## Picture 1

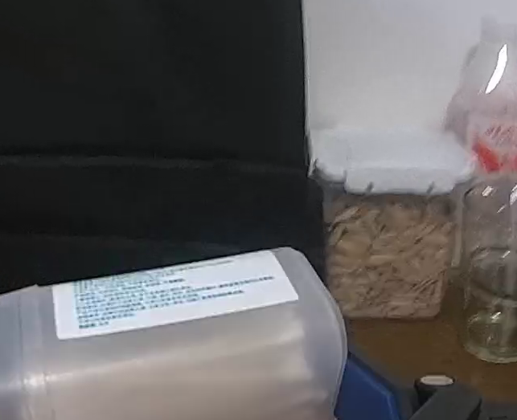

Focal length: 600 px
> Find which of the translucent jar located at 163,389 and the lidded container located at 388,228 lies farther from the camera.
lidded container
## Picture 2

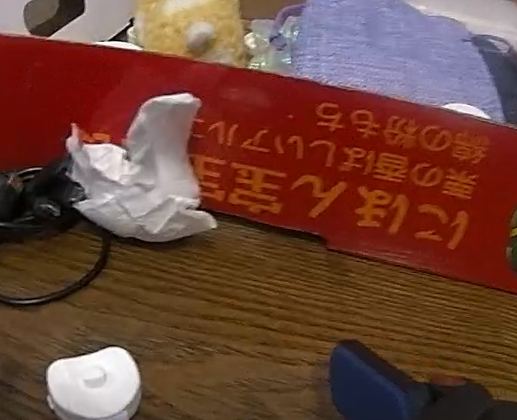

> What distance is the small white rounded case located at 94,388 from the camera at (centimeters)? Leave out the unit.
15.3
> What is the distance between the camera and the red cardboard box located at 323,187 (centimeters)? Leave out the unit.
21.5
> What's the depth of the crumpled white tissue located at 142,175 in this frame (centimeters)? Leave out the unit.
19.9
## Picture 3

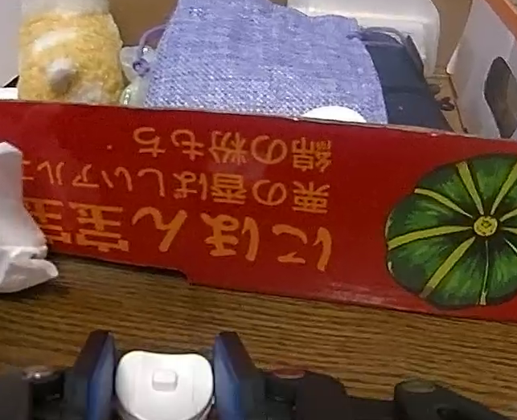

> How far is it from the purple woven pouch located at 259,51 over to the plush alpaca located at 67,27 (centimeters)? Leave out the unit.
11.1
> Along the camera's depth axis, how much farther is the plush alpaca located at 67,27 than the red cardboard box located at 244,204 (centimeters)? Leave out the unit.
10.3
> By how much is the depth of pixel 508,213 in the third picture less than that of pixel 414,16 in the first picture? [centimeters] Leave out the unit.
30.2
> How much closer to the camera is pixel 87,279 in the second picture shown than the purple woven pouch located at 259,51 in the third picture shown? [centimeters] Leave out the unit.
4.2
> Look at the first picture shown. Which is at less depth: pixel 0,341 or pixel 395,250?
pixel 0,341
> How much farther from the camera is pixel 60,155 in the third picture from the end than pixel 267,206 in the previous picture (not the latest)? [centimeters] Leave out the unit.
19.9
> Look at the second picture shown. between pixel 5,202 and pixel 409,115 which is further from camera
pixel 5,202
